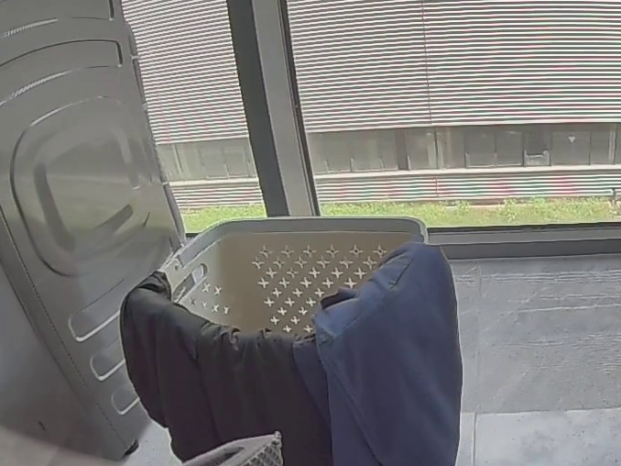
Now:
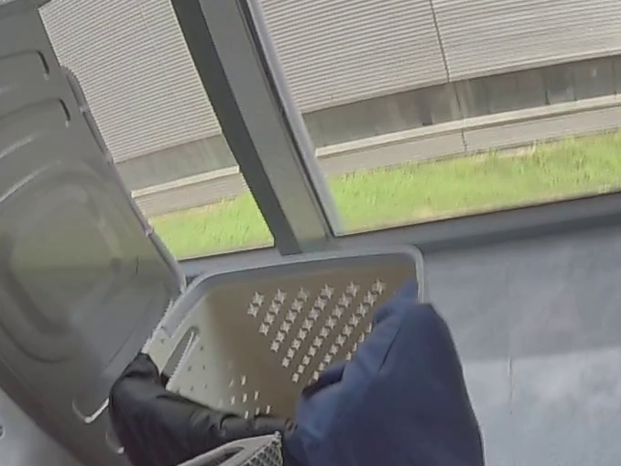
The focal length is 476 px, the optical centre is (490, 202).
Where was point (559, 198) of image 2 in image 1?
[533, 225]
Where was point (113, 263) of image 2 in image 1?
[131, 202]
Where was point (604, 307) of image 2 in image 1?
[566, 318]
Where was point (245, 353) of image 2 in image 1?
[241, 303]
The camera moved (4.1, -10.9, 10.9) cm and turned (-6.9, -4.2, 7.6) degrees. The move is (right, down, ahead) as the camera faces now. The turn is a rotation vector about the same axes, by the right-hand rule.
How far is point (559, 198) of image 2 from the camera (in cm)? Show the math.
Match in image 1: (533, 225)
Lens distortion: small
With the camera's turn undone = (533, 225) rotated by (6.9, 4.2, -7.6) degrees = (567, 159)
Parallax in y = 159 - 198 = -39 px
Pixels from centre = 159 - 202 = -43 px
Depth = (focal length * move down - pixels from centre * move ahead) / parallax = (476 * (-10.9) - (-43) * 10.9) / (-39) = (-5188.4 - (-468.7)) / (-39) = -4719.7 / (-39) = 121.0 cm
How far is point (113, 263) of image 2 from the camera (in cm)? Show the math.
Match in image 1: (131, 202)
Lens distortion: too large to triangulate
Estimated depth ~ 66.7 cm
